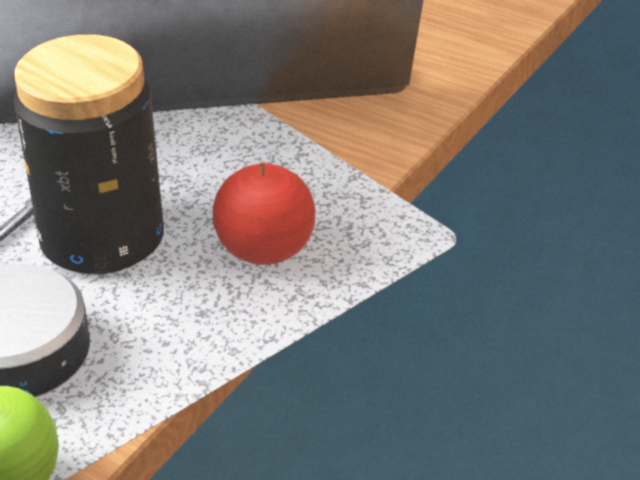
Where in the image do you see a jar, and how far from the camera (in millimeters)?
[90,153], 739 millimeters

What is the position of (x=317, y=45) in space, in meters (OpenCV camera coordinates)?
(-0.002, -0.134, 0.903)

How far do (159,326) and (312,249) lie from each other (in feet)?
0.372

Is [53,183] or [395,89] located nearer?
[53,183]

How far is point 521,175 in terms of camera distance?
201.5 centimetres

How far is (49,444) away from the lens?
64.5cm

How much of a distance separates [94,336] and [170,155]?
18.3 centimetres

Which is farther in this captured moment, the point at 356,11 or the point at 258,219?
the point at 356,11

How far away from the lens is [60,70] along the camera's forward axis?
2.437 ft

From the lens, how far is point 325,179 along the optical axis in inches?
34.57

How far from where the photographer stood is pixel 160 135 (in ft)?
3.016

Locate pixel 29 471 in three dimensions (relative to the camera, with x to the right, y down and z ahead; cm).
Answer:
(-14.1, 11.2, 63.5)

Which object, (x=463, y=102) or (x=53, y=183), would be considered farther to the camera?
(x=463, y=102)

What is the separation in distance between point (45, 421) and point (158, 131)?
32.2cm

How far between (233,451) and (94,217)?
855mm

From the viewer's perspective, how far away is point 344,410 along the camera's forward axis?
5.351ft

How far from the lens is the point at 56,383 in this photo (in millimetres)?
719

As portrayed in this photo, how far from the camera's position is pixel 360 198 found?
86.2 centimetres
